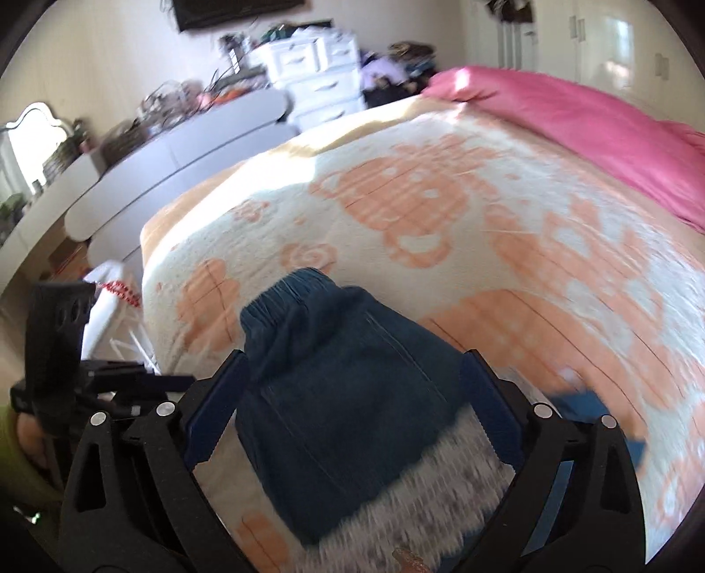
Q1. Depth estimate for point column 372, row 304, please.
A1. 22.2cm.

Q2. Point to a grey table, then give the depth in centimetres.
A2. column 176, row 150, 88.1cm

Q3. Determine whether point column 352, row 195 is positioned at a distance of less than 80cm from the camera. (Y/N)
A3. Y.

